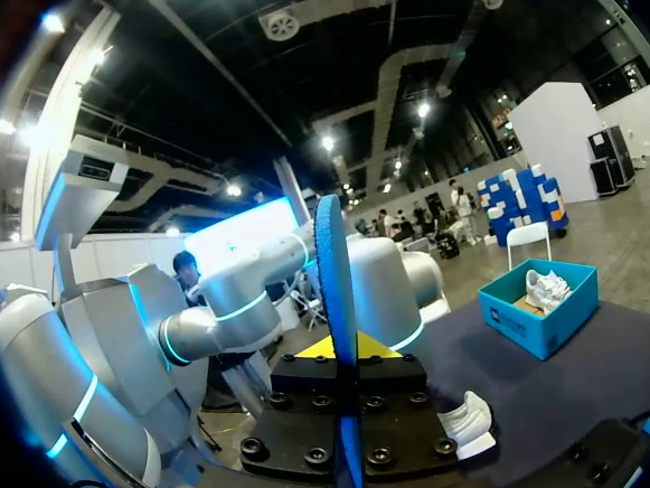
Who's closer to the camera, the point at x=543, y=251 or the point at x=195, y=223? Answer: The point at x=543, y=251
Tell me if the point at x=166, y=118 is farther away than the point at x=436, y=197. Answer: No
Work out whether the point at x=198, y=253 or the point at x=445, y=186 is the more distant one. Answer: The point at x=445, y=186
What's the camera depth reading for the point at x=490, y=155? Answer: 5.27m
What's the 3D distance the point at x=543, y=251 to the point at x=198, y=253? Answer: 4.24m
